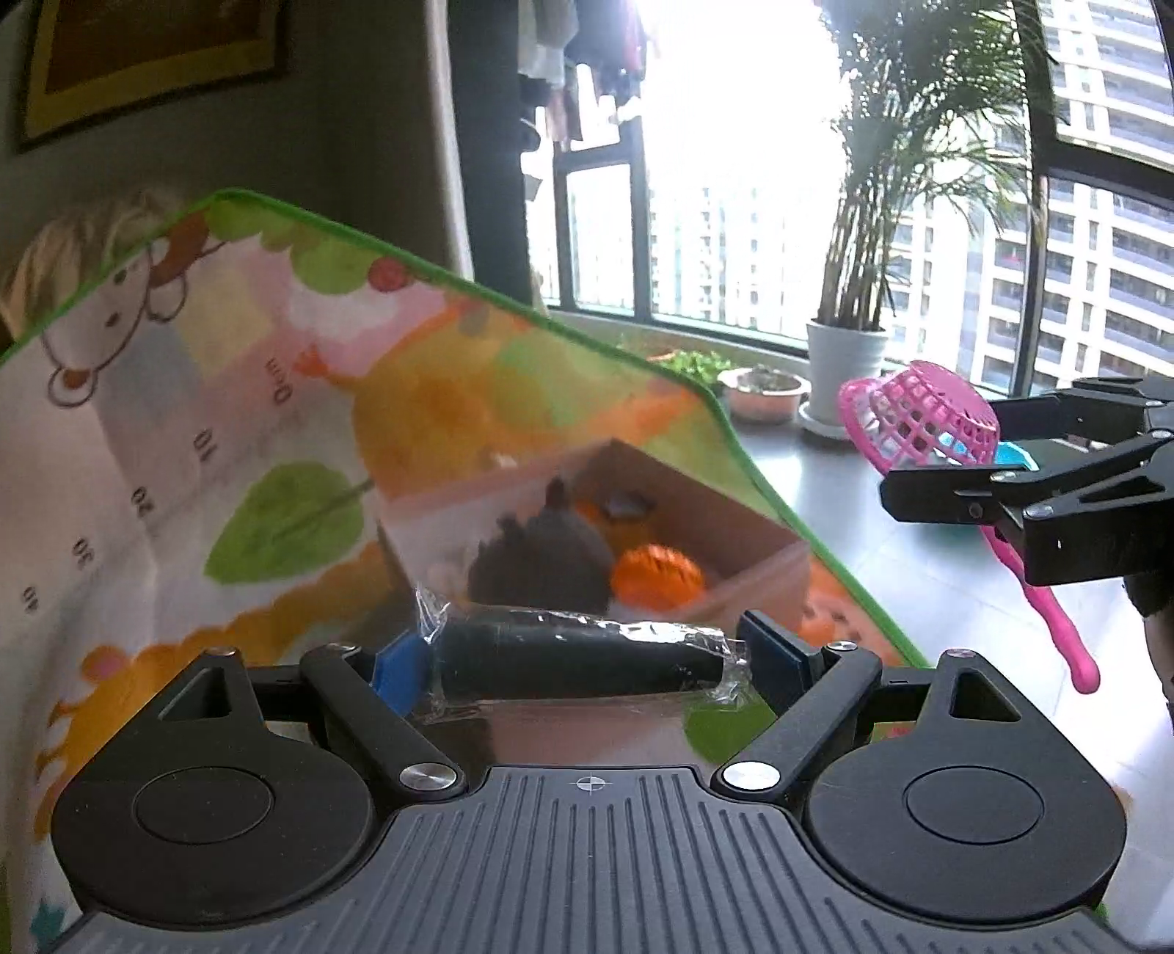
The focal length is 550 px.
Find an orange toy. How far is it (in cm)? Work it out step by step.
Position in the image: (654, 577)
Opposite edges: (652, 610), (665, 546)
Size in the image = √((665 - 652)² + (610 - 546)²) = 65 px
True size ≈ 3.7 cm
Depth = focal length × true size / size in the image = 550 × 3.7 / 65 = 31.3 cm
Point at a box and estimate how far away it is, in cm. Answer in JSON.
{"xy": [723, 528], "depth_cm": 34.0}
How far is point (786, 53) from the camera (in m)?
1.691
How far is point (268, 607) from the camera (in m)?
0.354
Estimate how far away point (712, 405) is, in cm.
54.6
